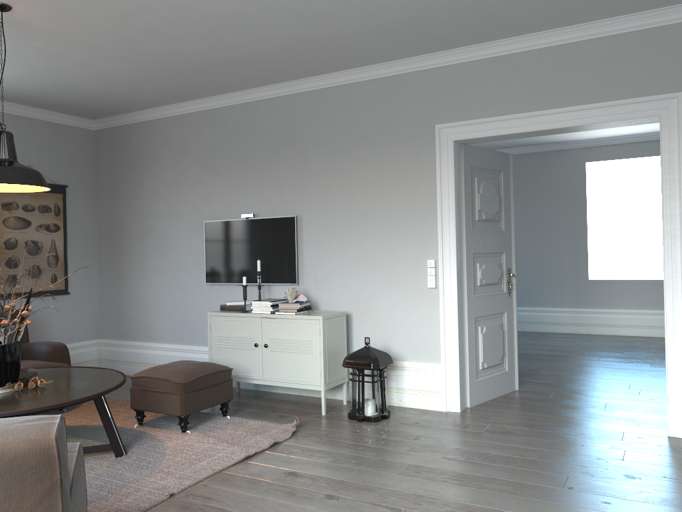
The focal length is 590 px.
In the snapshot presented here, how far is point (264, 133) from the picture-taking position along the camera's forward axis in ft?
17.6

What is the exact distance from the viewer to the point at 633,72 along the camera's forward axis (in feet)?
12.8

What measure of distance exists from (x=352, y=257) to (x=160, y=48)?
2.17 meters

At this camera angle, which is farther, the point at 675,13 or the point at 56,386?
the point at 675,13

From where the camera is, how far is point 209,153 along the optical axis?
225 inches

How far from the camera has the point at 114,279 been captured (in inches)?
251

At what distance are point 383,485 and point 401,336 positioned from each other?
172 cm

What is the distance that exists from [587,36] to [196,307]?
411cm

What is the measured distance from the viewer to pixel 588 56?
404 centimetres

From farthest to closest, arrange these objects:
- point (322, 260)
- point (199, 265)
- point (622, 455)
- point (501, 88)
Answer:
point (199, 265)
point (322, 260)
point (501, 88)
point (622, 455)

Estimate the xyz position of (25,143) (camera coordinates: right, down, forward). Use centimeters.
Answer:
(-310, -107, 581)

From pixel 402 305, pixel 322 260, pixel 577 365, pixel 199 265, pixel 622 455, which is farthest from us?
pixel 577 365

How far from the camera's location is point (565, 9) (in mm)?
3728

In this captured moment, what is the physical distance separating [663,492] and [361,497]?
59.5 inches

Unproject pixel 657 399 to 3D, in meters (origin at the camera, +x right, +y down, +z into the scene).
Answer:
(2.53, 1.18, 4.72)

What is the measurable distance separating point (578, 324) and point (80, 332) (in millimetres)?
6522

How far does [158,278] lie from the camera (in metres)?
6.06

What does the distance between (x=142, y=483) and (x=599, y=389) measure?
12.5 ft

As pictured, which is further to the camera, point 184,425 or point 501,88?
point 501,88

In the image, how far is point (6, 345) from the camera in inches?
134

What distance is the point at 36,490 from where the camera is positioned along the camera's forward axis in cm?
159

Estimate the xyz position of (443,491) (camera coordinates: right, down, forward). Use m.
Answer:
(0.53, 1.23, 3.03)

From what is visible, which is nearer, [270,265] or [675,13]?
[675,13]
